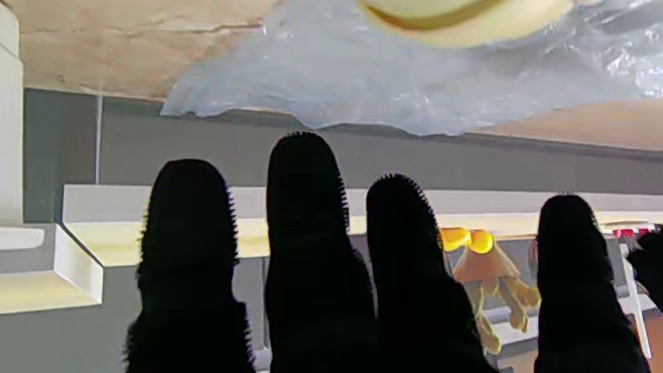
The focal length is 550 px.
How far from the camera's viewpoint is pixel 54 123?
0.518 m

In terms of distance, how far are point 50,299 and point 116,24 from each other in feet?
0.811

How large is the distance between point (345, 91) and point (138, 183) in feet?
0.672

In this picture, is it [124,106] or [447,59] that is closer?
[447,59]

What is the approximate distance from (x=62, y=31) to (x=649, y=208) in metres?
0.936

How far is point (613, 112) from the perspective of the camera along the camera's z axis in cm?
57.9

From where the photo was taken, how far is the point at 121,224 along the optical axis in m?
0.529

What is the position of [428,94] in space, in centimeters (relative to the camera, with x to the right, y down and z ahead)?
(9.1, -8.6, 50.4)

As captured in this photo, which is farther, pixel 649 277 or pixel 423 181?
pixel 423 181

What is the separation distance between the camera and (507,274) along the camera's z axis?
720 mm

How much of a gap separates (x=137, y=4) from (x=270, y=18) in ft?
0.233

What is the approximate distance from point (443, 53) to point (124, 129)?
308mm

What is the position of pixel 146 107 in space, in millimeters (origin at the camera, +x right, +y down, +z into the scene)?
(-166, -75, 548)

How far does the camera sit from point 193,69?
1.434ft

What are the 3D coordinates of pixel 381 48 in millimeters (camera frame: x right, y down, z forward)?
(36, -98, 385)

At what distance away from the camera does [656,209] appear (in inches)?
36.77

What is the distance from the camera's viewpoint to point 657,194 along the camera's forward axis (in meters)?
0.943

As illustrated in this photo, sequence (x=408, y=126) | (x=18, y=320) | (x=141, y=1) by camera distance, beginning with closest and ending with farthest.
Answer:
(x=141, y=1) → (x=18, y=320) → (x=408, y=126)

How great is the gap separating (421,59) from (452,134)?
1.080 feet

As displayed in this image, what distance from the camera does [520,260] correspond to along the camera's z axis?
29.44 inches

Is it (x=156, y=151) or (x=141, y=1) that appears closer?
(x=141, y=1)

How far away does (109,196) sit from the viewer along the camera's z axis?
528 mm

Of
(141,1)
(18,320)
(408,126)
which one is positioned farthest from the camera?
(408,126)
